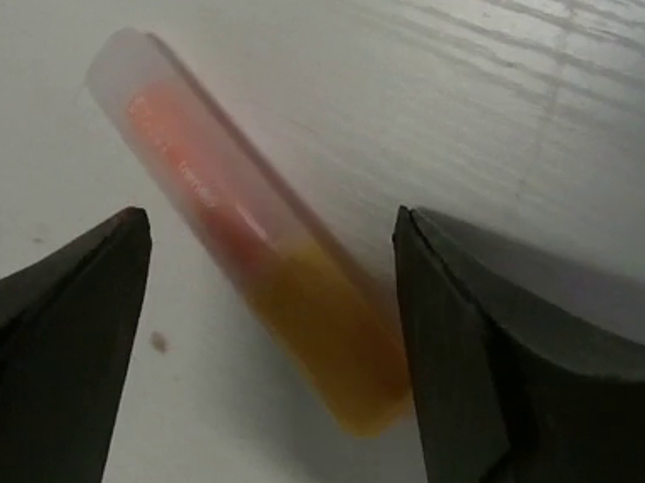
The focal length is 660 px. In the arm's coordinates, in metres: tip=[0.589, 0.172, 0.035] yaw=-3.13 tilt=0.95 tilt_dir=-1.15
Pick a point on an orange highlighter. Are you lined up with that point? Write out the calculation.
Orange highlighter: pixel (296, 286)
Going straight down, the gripper lands at: (293, 219)
Error right in the image ≈ 0.004 m
Error up in the image ≈ -0.014 m
Image right, in the arm's axes = (cos(yaw), sin(yaw)) = (cos(-3.13), sin(-3.13)) = (-1.000, -0.012)
Image up, in the arm's axes = (-sin(yaw), cos(yaw)) = (0.012, -1.000)
Move = error right × image right + error up × image up = 0.004 × (-1.000, -0.012) + (-0.014) × (0.012, -1.000) = (-0.004, 0.014) m
Goal = tip + move = (0.589, 0.172) + (-0.004, 0.014) = (0.585, 0.186) m
Distance to move = √((-0.004)² + 0.014²) = 0.015 m
Lined up (within 0.02 m)? 0.015 < 0.02, so yes
